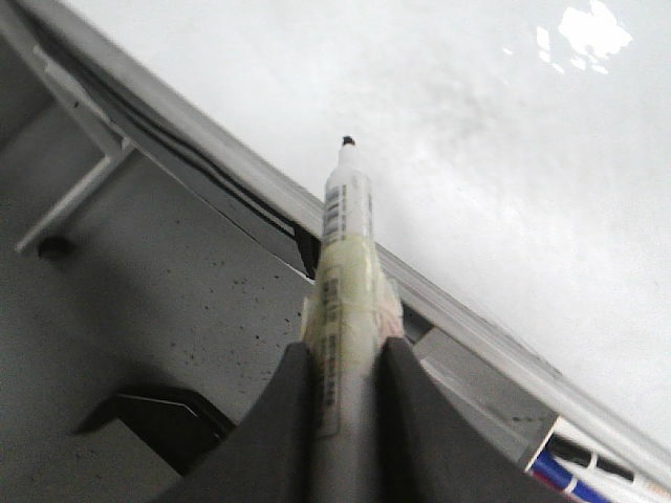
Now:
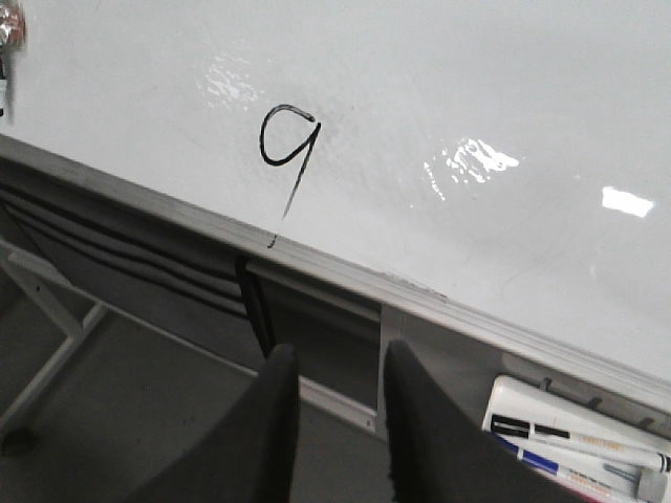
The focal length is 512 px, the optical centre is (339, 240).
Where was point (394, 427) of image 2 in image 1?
on the gripper
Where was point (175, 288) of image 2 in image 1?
[219, 180]
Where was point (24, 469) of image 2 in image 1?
[59, 274]
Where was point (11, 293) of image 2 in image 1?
[51, 91]
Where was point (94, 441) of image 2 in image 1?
[127, 262]
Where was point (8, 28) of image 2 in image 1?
out of view
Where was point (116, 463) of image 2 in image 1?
[146, 288]
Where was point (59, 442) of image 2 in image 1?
[93, 255]
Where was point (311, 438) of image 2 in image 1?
hidden
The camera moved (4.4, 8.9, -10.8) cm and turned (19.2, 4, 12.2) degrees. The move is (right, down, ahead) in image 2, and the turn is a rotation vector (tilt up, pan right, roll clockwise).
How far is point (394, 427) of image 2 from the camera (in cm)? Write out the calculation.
In image 1: it moves with the camera, so can't triangulate
Depth ≈ 9.9 cm
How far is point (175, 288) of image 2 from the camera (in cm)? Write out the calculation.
In image 1: (219, 180)
Lens distortion: small
Corrected for the turn = (219, 180) rotated by (-19.2, -4, -12.2) degrees = (185, 385)
Parallax in y = 385 - 288 = 97 px
Pixels from centre = 385 - 240 = 145 px
Depth = (focal length × move down - pixels from centre × move ahead) / parallax = (512 × 8.9 - 145 × (-10.8)) / 97 = (4556.8 - (-1566)) / 97 = 6122.8 / 97 = 63.1 cm
